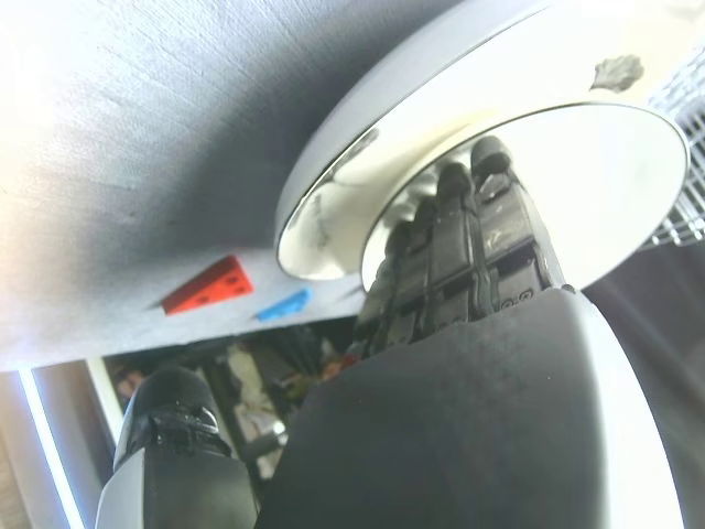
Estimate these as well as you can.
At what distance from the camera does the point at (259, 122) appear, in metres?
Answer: About 0.106 metres.
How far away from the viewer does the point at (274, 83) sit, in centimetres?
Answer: About 9.5 centimetres.
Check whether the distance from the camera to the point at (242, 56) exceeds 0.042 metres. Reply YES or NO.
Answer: YES.
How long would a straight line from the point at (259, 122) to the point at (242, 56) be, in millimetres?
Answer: About 23 millimetres.
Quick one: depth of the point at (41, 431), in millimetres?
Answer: About 365 millimetres.
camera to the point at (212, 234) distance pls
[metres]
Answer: About 0.154 metres.
